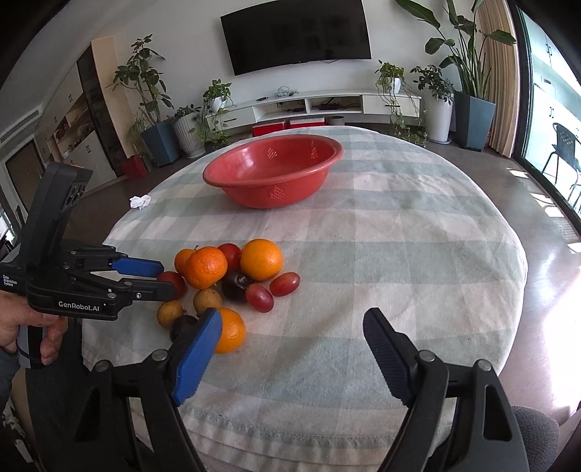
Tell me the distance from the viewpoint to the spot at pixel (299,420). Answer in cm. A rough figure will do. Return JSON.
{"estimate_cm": 12}
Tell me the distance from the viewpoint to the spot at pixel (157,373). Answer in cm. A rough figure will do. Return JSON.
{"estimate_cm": 6}
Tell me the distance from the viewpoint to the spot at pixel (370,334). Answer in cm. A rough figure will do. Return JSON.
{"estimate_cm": 10}
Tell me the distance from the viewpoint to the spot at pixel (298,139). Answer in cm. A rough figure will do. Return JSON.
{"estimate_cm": 34}
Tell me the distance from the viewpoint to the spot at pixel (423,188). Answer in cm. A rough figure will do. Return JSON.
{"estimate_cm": 28}
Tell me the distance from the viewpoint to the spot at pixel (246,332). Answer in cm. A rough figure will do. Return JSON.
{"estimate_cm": 17}
